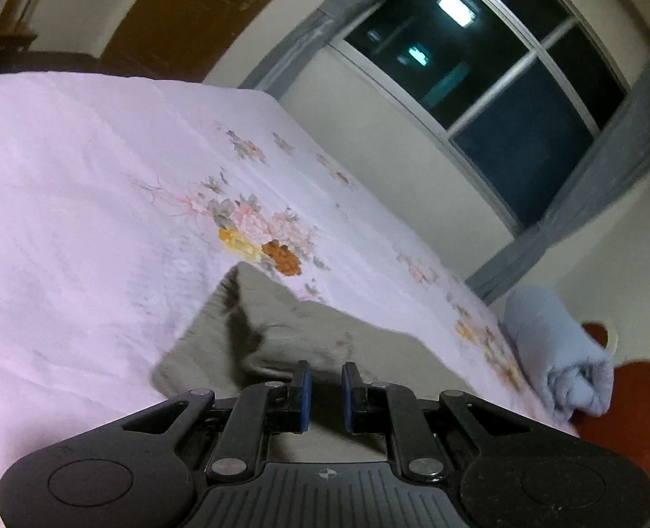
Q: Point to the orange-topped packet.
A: I can't tell, because I don't see any orange-topped packet.
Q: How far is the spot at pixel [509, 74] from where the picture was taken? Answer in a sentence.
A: That's 1.494 m.
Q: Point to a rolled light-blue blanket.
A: [553, 352]
